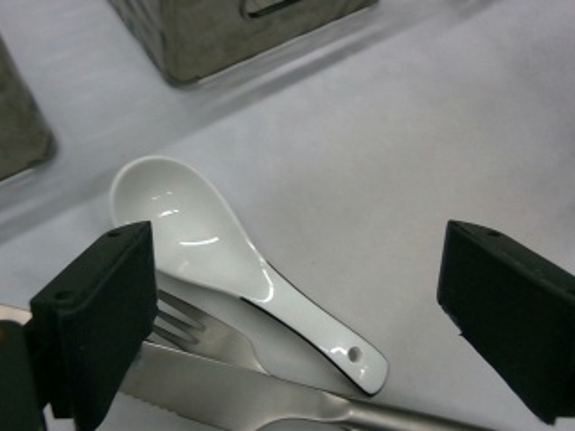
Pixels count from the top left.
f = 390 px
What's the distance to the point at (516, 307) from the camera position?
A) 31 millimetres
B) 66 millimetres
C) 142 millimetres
B
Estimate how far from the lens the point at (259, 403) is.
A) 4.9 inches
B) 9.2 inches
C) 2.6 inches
A
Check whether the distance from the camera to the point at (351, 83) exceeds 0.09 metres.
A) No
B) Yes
B
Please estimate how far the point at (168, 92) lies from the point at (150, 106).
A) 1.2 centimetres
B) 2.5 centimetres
A
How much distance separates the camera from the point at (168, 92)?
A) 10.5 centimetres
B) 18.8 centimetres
B
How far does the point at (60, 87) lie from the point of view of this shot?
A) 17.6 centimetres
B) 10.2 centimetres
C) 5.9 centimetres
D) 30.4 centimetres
A
